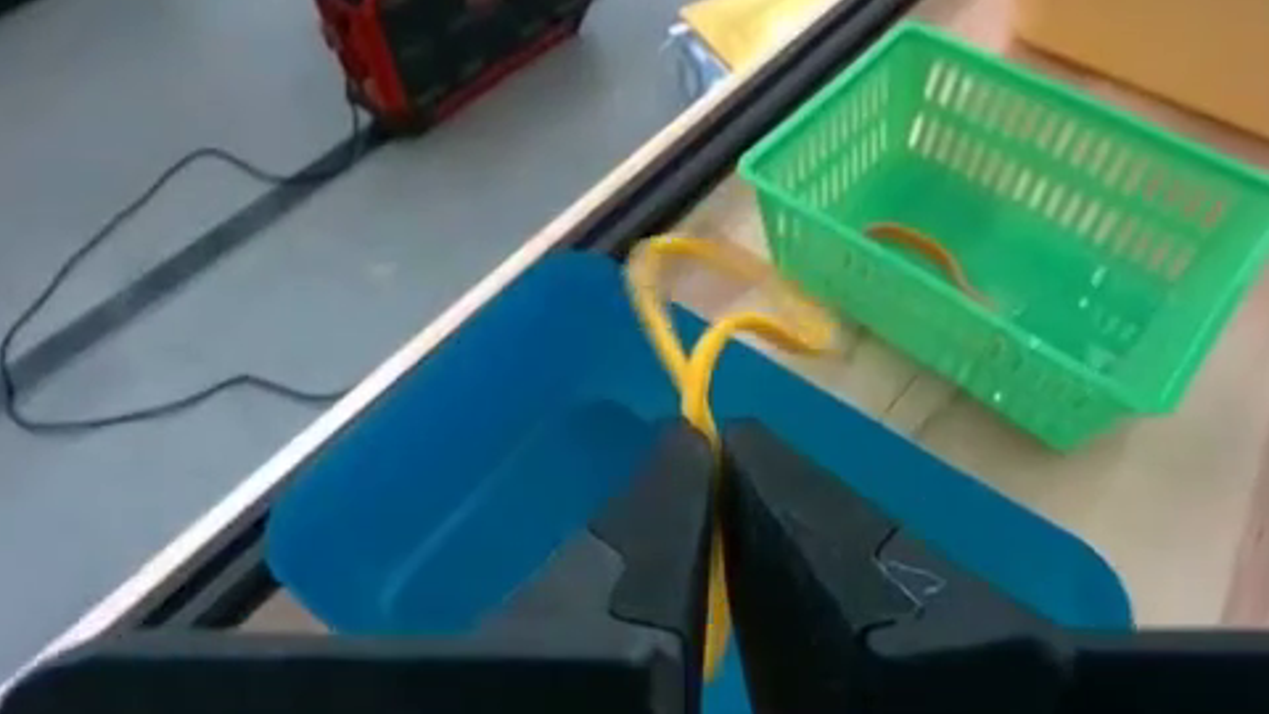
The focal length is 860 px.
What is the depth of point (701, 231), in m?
0.36
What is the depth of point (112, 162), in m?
1.67
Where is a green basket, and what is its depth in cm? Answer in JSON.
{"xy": [1101, 220], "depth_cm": 32.5}
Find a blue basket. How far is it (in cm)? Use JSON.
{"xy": [503, 440], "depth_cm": 29.0}
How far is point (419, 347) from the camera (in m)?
0.31
